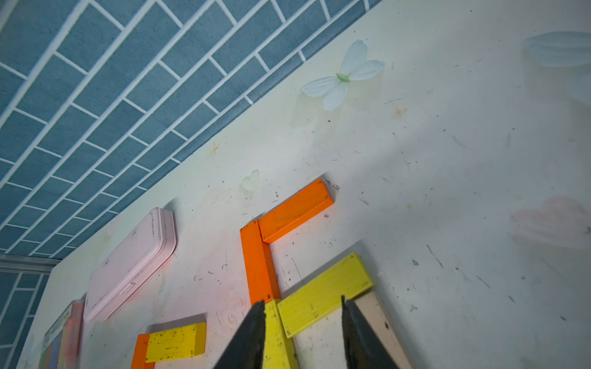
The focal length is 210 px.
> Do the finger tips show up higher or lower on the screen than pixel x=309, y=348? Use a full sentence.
The finger tips are higher in the picture.
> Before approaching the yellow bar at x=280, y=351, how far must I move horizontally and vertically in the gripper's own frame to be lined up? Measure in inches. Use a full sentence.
Move the gripper 0.7 inches to the left and 4.4 inches down.
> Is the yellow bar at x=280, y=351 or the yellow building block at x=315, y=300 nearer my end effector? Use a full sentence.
When the yellow bar at x=280, y=351 and the yellow building block at x=315, y=300 are compared by distance to the fingertips, the closer is the yellow building block.
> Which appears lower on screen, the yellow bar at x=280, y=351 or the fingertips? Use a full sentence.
In the 2D image, the yellow bar at x=280, y=351 appears lower than the fingertips.
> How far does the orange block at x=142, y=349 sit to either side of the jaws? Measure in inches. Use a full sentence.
I need to move sideways to line up with the orange block at x=142, y=349, and the move is 8.1 inches to the left.
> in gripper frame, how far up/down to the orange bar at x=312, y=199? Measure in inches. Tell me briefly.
Move 0.8 inches down.
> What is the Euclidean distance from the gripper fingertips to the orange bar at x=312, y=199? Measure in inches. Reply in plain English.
Distance from the fingertips to the orange bar at x=312, y=199: 5.4 inches.
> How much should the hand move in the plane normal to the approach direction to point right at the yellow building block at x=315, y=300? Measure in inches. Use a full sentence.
It's 0.5 inches to the right and 3.0 inches down in the gripper's frame.
